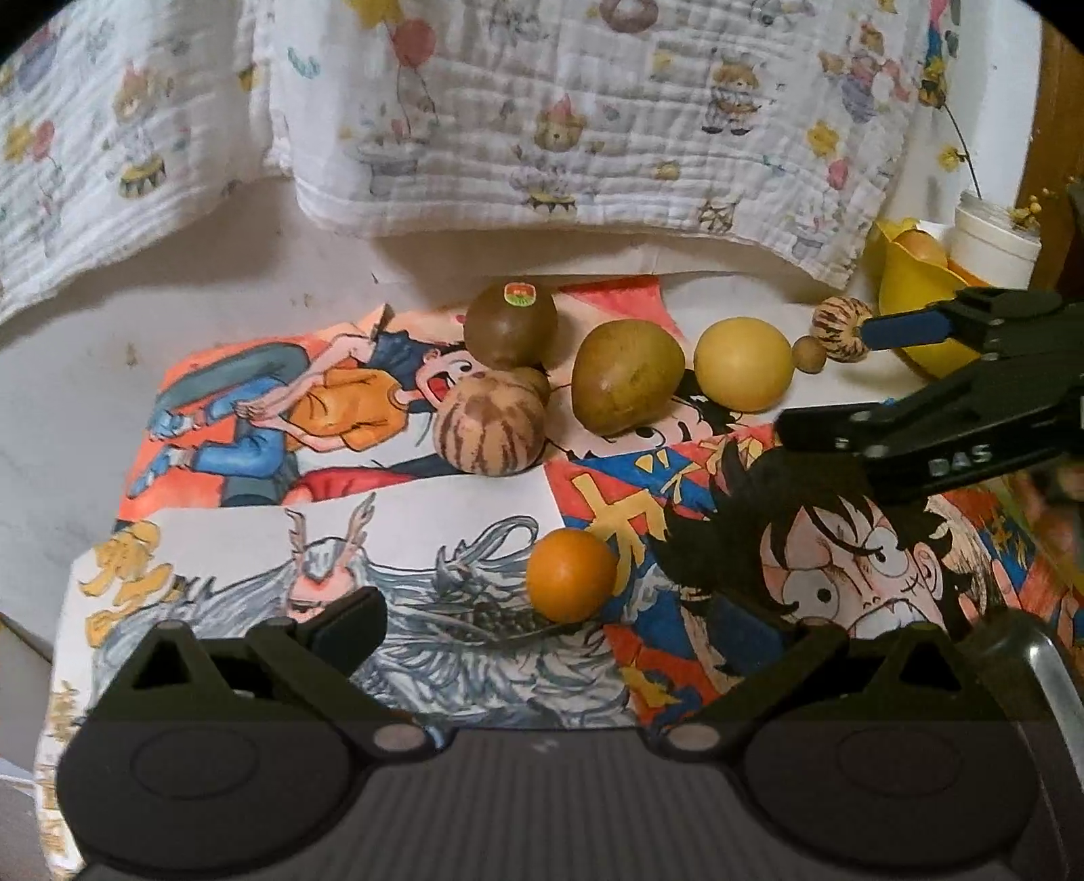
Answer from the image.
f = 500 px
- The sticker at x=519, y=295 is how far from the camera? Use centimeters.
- Looks like 27.6 centimeters.
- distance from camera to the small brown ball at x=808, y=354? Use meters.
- The depth is 0.315 meters.
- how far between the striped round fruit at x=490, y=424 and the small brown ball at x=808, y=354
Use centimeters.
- 24.0 centimeters or so.
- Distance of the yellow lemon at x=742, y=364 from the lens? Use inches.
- Somewhere near 10.2 inches.
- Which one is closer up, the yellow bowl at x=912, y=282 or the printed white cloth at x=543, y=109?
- Closer: the printed white cloth
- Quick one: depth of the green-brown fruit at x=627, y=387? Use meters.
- About 0.238 meters from the camera.
